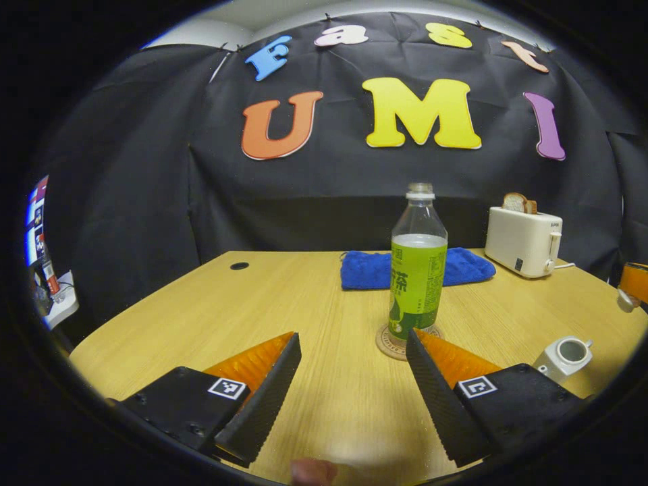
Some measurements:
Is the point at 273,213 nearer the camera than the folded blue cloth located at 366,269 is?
no
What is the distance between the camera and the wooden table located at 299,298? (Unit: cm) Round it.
37 centimetres
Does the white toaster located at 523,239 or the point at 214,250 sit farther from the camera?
the point at 214,250
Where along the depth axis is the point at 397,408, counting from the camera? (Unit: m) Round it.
0.13 metres
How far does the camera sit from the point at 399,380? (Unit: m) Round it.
0.17 metres
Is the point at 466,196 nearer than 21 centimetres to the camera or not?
no
